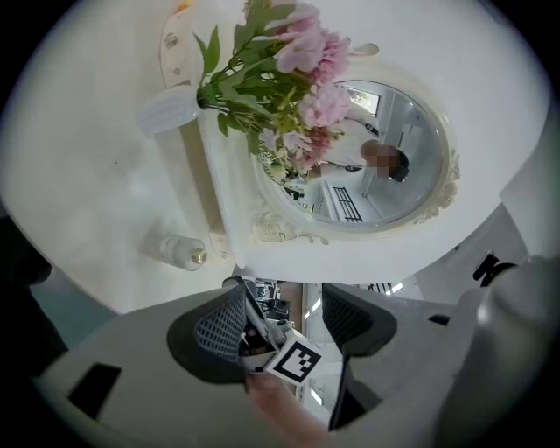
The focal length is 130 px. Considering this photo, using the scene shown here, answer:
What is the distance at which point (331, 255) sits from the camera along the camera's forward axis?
22.09 inches

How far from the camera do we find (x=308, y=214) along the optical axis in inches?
17.79

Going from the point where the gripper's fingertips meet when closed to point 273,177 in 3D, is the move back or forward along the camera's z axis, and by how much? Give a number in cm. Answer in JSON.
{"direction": "forward", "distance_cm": 9.7}

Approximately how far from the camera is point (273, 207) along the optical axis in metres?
0.421

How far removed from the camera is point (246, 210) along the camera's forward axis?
44.1 centimetres

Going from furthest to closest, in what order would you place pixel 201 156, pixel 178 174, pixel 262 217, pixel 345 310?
pixel 262 217 > pixel 201 156 > pixel 178 174 > pixel 345 310

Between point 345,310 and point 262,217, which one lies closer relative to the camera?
point 345,310

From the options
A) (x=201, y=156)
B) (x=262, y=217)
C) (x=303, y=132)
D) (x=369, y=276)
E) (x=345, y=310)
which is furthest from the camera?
(x=369, y=276)

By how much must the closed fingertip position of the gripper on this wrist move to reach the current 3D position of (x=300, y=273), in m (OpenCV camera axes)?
(0.104, 0.260, 0.660)

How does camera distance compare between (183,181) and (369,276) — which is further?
(369,276)

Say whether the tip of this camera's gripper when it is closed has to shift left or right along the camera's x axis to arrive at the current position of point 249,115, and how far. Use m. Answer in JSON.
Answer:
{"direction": "left", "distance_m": 0.050}

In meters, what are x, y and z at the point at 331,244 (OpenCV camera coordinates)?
(0.193, 0.089, 0.497)

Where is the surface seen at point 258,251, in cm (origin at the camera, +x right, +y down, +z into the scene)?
(-11.2, 14.0, 61.3)

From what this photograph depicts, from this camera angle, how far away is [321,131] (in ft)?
0.411

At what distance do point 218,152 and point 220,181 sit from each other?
0.063 m

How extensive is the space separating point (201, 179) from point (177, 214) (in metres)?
0.119

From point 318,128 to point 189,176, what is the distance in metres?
0.306

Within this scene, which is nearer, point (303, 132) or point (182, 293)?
point (303, 132)

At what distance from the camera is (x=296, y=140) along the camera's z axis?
0.110 metres

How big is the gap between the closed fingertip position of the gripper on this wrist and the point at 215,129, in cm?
29.6

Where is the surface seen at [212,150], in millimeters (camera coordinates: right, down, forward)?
(-137, -140, 223)

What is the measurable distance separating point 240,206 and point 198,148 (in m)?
0.204

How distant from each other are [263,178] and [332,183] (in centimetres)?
645.9

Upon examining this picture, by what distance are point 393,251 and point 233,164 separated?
744 millimetres

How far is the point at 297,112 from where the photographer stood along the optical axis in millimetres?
97

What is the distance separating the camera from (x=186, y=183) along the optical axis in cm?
27.0

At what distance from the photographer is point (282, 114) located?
0.343 ft
